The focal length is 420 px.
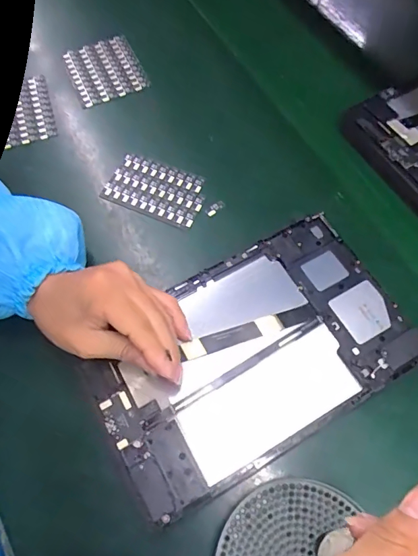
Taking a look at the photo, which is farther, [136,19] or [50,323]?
[136,19]

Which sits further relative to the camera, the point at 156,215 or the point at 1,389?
the point at 156,215

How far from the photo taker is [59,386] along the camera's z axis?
1.141 ft

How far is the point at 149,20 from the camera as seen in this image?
27.10 inches

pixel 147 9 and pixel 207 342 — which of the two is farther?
pixel 147 9

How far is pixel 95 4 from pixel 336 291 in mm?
700

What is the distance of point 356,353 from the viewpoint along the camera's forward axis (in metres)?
0.32

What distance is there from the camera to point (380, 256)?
0.40m

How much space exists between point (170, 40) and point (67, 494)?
647 millimetres

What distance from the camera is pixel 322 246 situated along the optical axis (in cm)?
36.3

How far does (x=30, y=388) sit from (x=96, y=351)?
0.09 metres

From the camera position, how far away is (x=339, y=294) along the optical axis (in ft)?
1.14

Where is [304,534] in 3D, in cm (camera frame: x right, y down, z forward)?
(6.6, 17.7, 29.0)

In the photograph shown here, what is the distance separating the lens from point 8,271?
315mm

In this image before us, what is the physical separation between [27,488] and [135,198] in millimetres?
266

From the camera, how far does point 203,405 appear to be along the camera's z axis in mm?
413

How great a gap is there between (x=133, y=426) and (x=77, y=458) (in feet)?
0.20

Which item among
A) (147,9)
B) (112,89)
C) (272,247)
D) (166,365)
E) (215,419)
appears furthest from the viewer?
(147,9)

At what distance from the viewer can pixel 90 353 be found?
29.9cm

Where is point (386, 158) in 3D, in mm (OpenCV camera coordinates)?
(176, -119, 419)

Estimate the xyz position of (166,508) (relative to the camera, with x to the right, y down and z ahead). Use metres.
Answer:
(-0.029, 0.155, 0.283)

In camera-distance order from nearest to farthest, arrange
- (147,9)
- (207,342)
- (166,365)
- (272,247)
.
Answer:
1. (166,365)
2. (207,342)
3. (272,247)
4. (147,9)

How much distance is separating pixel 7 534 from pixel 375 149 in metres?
0.46
